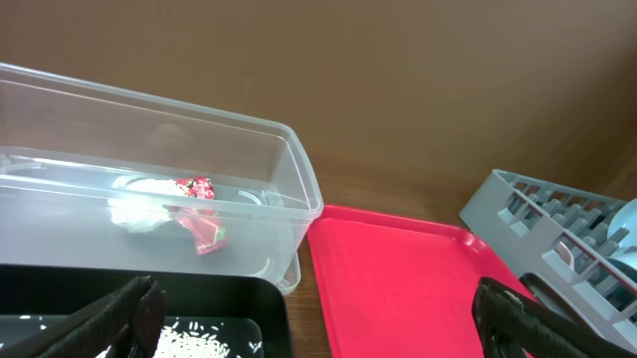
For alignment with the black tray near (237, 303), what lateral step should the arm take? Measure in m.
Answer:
left 0.068 m
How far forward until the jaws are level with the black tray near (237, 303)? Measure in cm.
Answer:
about 12.4 cm
